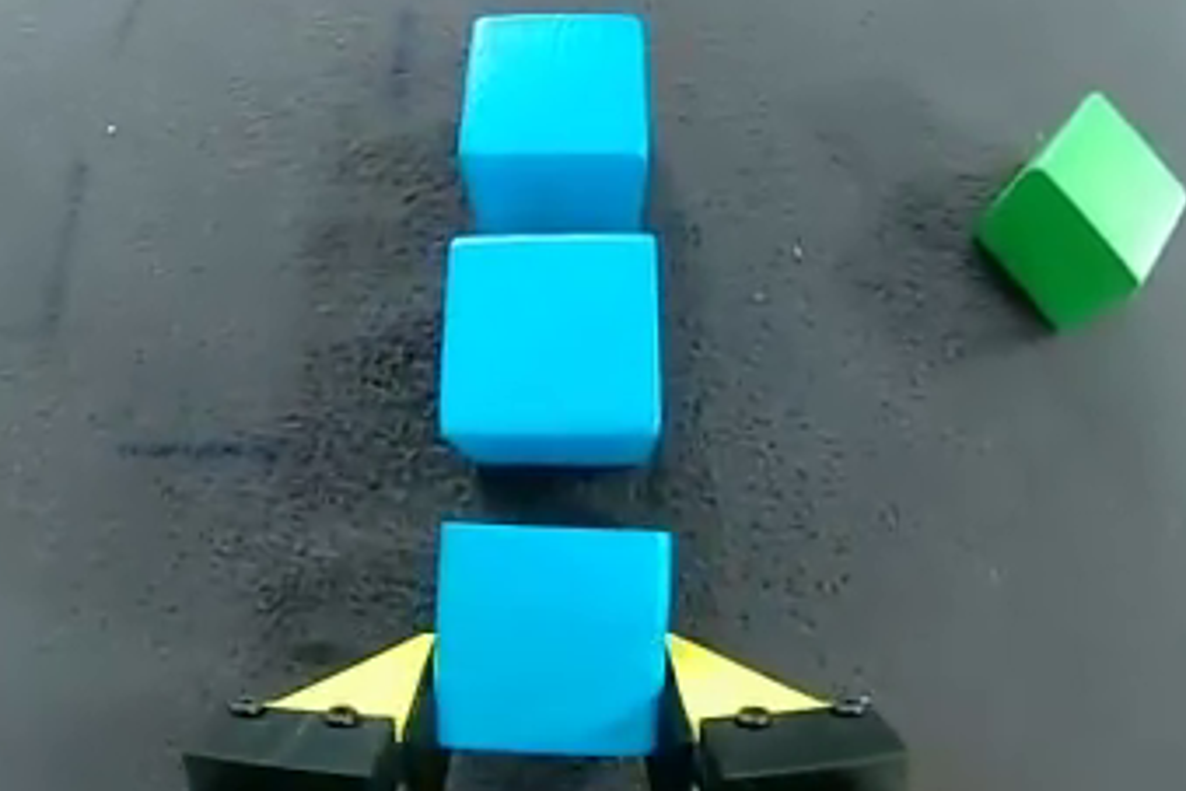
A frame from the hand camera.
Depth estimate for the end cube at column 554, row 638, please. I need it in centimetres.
9 centimetres.
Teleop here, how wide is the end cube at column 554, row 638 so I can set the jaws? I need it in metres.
0.03 metres, roughly.
